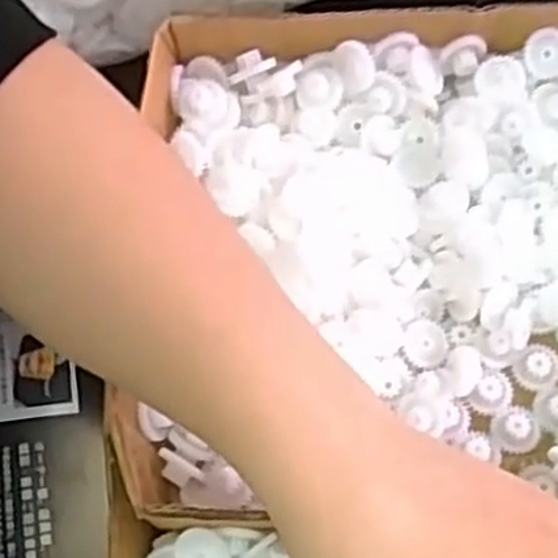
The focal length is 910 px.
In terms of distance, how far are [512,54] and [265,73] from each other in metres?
0.10

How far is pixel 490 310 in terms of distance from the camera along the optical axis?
374 millimetres

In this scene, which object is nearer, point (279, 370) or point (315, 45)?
point (279, 370)

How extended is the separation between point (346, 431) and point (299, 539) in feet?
0.12

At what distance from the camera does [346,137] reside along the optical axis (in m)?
0.40

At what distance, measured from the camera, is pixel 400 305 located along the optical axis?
37.6 centimetres

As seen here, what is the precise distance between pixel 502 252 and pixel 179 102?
0.495ft

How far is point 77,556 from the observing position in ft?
1.20

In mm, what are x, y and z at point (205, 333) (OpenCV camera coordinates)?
(-23, 17, 283)

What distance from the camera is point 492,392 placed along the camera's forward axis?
37.2cm

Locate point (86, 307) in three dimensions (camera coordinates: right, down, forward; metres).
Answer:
(-0.065, 0.010, 0.314)

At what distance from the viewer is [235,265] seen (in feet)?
1.02

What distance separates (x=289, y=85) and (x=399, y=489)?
196 mm

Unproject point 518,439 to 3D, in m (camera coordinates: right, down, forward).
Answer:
(0.097, 0.065, 0.364)

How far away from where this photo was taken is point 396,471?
0.889 feet

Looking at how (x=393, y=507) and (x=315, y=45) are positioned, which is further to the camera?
(x=315, y=45)

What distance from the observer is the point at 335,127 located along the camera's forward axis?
1.310ft

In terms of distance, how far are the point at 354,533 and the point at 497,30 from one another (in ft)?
0.74

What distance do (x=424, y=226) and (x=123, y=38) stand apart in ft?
0.52

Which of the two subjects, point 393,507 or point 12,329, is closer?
point 393,507

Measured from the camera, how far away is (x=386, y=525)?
263 mm
